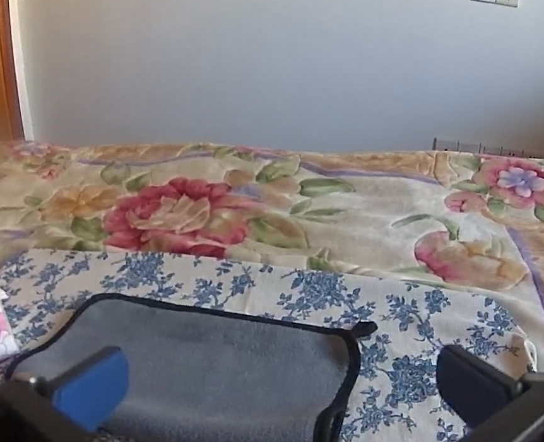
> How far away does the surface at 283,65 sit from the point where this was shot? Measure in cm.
159.9
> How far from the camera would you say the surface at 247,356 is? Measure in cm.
41.7
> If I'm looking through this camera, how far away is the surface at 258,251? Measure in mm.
654
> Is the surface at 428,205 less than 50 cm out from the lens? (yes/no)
no
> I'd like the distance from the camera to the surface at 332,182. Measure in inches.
33.2
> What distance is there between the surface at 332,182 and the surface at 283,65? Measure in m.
0.898
